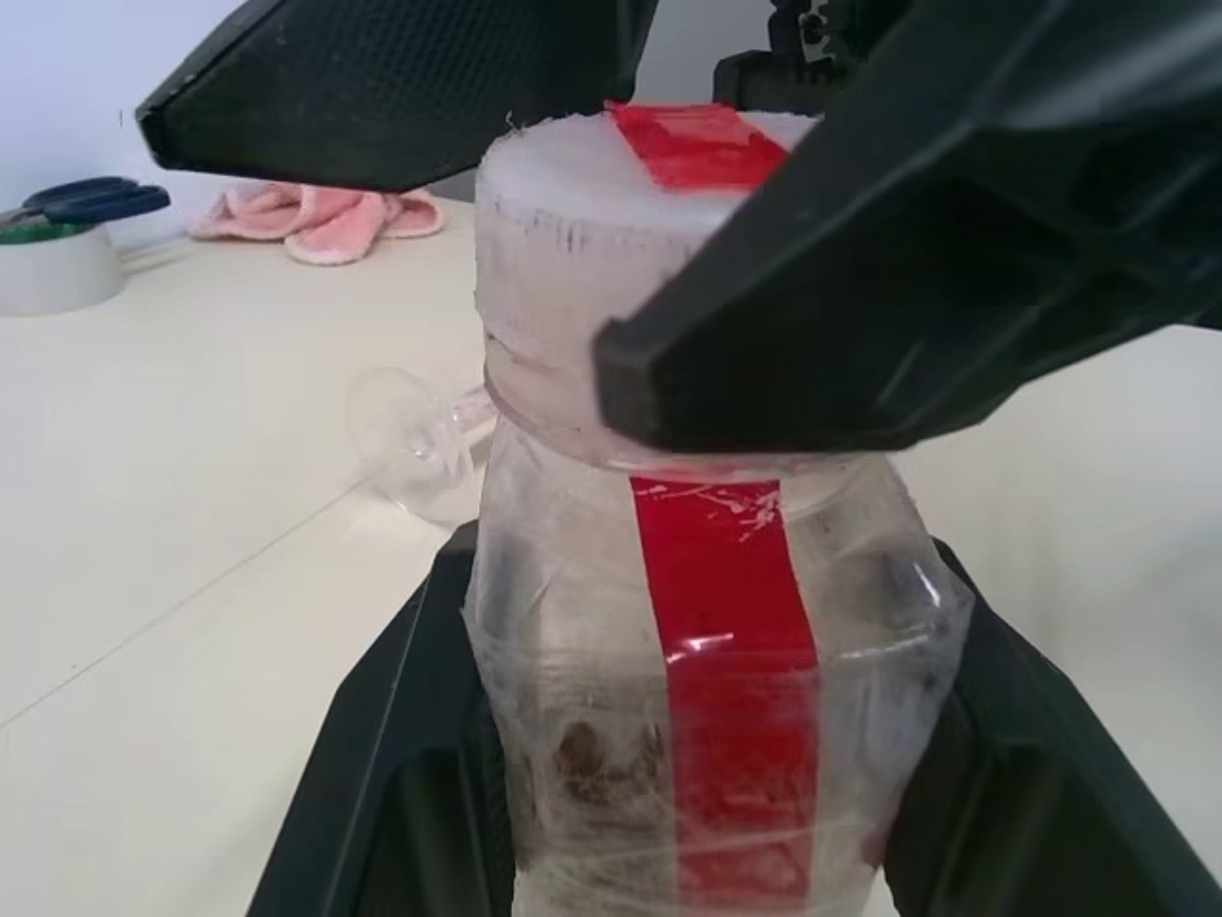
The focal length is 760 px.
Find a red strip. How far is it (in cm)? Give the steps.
Location: (736, 635)
Edge pixels: (669, 697), (815, 679)
Size in the image = √((815 − 669)² + (697 − 679)²) = 147 px
Actual size ≈ 1.1 cm
Depth = focal length × actual size ÷ size in the image = 760 × 1.1 ÷ 147 = 5.7 cm
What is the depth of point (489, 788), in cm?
6.0
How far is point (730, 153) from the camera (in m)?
0.063
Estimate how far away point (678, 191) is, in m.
0.058
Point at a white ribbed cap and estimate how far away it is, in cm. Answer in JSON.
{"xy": [579, 237], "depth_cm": 5.6}
